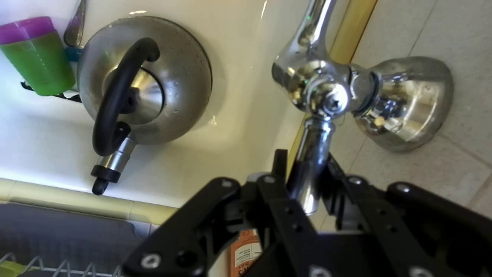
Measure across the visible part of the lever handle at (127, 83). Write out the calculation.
True size ≈ 13.4 cm
Edge pixels: (100, 155), (146, 37)
Apparent size = √((146 - 100)² + (155 - 37)²) = 127 px
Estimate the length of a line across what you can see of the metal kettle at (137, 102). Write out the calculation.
True size ≈ 17.3 cm
Edge pixels: (86, 110), (210, 93)
Apparent size = √((210 - 86)² + (110 - 93)²) = 125 px
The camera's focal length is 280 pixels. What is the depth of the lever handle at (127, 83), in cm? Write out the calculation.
Distance = focal length × true size / apparent size = 280 × 13.4 / 127 = 29.5 cm
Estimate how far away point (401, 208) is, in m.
0.113
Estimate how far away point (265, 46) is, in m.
0.463
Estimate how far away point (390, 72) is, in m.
0.191
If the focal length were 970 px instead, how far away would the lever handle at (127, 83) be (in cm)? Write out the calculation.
Distance = focal length × true size / apparent size = 970 × 13.4 / 127 = 102.3 cm
